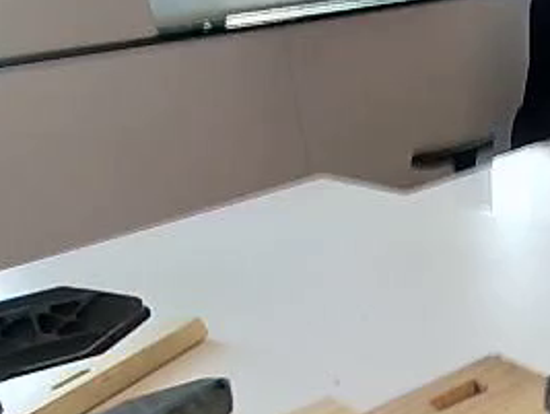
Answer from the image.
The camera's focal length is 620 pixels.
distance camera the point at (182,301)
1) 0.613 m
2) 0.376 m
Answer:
1)
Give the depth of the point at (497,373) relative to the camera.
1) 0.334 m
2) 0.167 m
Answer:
1)
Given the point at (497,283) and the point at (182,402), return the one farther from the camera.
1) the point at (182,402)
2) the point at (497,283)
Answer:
2)
